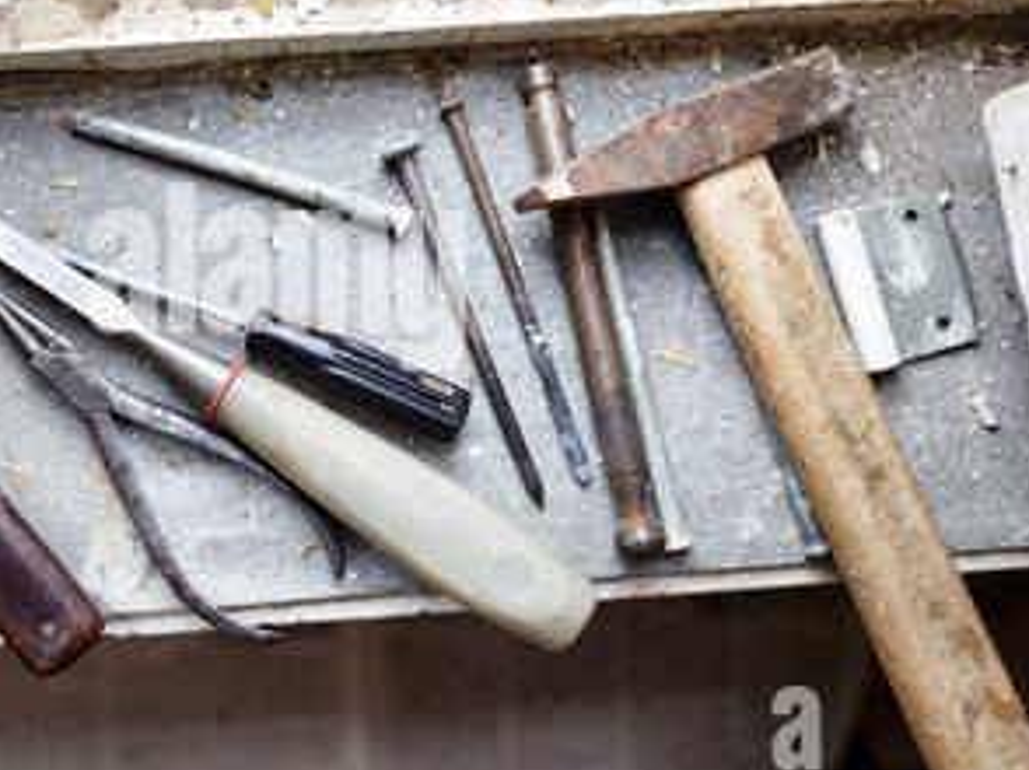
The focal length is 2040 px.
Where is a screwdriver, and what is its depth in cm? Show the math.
Location: (320, 358)
Edge pixels: (61, 253), (467, 418)
Apparent size = sqrt((467 - 61)^2 + (418 - 253)^2) = 438 px
Physical size ≈ 13.2 cm
Depth = focal length * physical size / apparent size = 2040 * 13.2 / 438 = 61.5 cm
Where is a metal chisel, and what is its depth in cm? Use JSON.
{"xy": [299, 439], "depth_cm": 60.1}
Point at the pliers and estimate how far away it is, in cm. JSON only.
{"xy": [117, 453], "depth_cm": 61.9}
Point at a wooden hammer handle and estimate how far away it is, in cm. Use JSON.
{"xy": [862, 495], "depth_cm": 60.1}
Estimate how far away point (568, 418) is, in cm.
62.8
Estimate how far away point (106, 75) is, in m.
0.636
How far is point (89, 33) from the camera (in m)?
0.615
